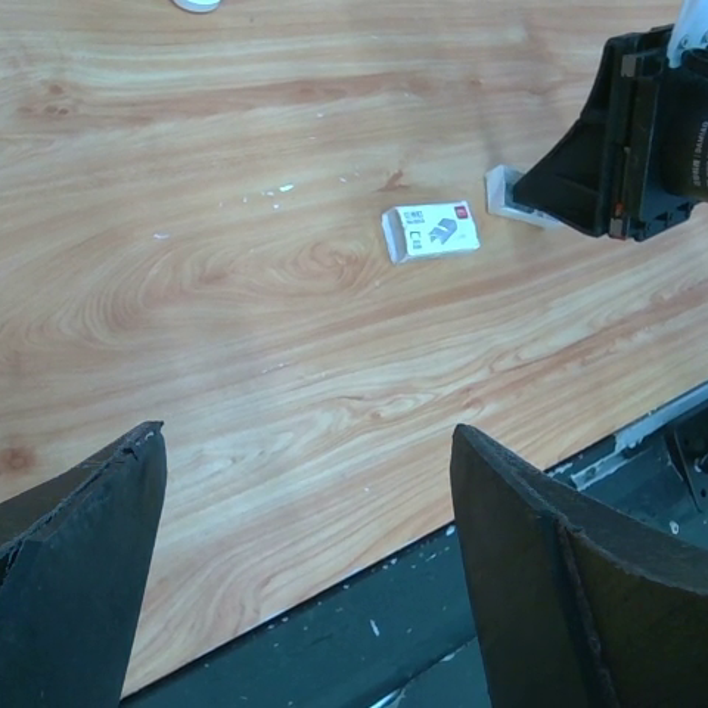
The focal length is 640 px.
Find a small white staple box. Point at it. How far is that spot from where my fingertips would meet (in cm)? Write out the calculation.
Where the fingertips would meet: pixel (306, 435), depth ≈ 14.9 cm
Small white staple box: pixel (428, 229), depth ≈ 37.3 cm
Forward = object depth - fingertip depth = 37.3 - 14.9 = 22.4 cm
Right of the fingertips ≈ 6.9 cm
Down from the fingertips ≈ -9.4 cm
Straight-line distance = √(forward² + right² + down²) = √(22.4² + 6.9² + (-9.4)²) = 25.3 cm
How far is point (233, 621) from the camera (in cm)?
30.8
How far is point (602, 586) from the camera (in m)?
0.073
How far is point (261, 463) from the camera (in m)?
0.326
